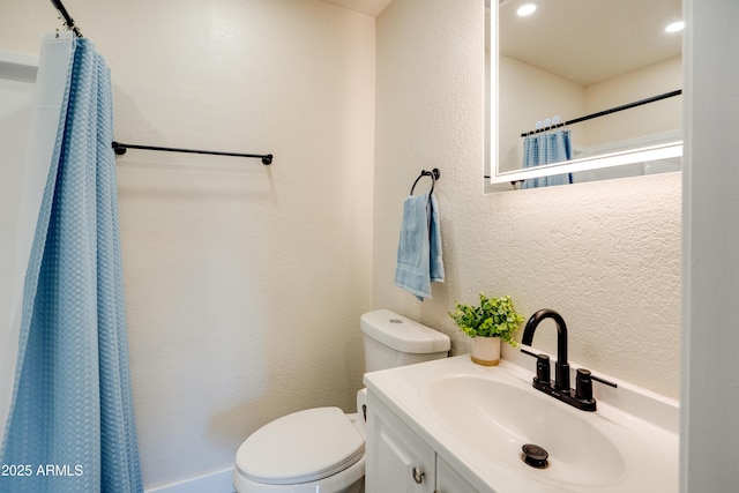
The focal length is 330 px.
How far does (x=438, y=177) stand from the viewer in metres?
1.36

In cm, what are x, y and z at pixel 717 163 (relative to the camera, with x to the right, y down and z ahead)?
(29, -7, 27)

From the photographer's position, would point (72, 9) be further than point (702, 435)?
Yes

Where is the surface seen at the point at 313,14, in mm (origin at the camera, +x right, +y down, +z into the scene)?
(-293, -1214, 1715)

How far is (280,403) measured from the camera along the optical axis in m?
1.68

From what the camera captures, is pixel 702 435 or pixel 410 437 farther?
pixel 410 437

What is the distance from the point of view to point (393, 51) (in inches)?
67.2

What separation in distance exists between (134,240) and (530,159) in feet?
5.19

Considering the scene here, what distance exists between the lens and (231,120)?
5.13ft

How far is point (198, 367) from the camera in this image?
4.99 feet

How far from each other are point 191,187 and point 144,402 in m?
0.97

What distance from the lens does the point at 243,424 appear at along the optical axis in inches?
63.2

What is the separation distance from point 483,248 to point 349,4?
152 centimetres

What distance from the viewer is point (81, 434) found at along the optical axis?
0.94m

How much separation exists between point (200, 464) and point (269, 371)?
19.4 inches

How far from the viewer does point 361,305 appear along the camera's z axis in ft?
6.08

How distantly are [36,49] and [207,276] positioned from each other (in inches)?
42.4

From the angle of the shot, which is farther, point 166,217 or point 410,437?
point 166,217

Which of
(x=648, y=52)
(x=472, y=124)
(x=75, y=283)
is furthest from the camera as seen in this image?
(x=472, y=124)

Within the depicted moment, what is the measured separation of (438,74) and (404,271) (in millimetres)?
838

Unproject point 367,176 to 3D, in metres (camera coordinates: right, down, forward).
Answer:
(-0.01, -0.40, 1.87)

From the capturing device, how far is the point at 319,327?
5.74 feet

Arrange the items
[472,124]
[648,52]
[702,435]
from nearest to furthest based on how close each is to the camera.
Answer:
[702,435]
[648,52]
[472,124]
